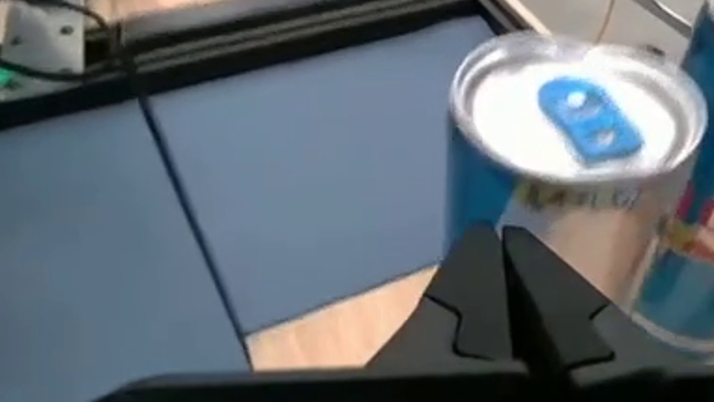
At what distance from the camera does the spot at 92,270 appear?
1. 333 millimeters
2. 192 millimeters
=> 1
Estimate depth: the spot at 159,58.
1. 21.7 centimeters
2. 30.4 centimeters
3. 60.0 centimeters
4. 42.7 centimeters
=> 4
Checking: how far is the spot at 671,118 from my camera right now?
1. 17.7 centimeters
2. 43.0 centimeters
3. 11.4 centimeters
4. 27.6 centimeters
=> 3
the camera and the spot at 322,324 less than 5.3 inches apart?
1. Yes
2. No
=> 2
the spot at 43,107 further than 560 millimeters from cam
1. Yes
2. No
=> 2
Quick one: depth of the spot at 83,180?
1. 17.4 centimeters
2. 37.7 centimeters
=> 2
